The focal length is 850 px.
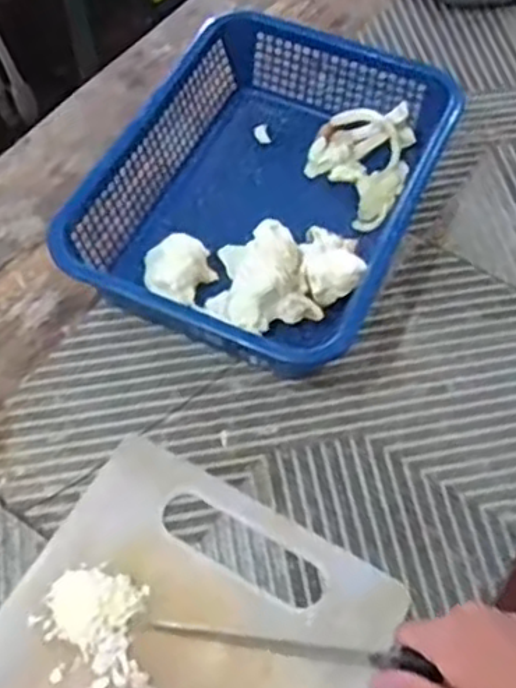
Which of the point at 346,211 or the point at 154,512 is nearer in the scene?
the point at 154,512

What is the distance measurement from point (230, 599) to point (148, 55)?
56.8 cm

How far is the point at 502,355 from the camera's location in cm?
71.6

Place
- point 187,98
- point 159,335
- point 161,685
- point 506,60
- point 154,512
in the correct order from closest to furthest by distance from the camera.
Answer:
point 161,685
point 154,512
point 159,335
point 187,98
point 506,60

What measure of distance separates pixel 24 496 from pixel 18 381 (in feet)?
0.34

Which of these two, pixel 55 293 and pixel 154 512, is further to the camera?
pixel 55 293

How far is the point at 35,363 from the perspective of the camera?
726mm

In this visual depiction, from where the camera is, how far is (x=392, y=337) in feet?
2.38

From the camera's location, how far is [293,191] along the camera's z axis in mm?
798

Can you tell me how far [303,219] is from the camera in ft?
2.55

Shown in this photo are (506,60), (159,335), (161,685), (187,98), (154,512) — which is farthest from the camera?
(506,60)

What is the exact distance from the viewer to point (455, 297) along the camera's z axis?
741 millimetres

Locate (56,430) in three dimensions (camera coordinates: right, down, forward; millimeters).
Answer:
(-160, 68, 684)

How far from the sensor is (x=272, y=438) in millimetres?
682

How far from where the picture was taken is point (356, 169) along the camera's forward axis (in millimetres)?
784

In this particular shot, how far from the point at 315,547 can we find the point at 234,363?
6.55 inches

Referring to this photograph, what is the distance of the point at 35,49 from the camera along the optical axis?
6.305ft

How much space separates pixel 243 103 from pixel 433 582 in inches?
19.15

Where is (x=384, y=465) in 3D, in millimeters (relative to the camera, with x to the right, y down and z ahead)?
(99, 95, 670)

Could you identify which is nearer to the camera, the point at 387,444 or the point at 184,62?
the point at 387,444

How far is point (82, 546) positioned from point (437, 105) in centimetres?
48.7

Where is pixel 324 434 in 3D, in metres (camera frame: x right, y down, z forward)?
(0.053, 0.072, 0.680)

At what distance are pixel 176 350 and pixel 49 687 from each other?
269 mm
